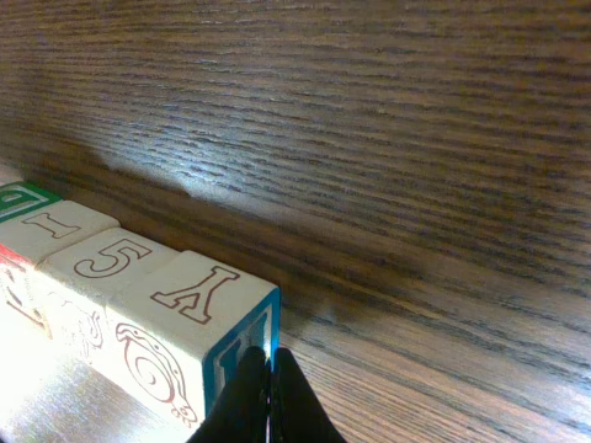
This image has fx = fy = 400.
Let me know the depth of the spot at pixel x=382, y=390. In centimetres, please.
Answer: 9.9 centimetres.
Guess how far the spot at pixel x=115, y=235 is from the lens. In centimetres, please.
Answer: 12.1 centimetres.
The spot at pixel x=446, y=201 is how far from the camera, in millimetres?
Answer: 74 millimetres.
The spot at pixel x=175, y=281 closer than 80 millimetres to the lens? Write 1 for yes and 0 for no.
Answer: 0
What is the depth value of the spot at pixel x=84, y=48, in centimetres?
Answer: 10.7 centimetres.
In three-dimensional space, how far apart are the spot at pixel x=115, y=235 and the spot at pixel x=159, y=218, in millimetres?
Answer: 17 millimetres.
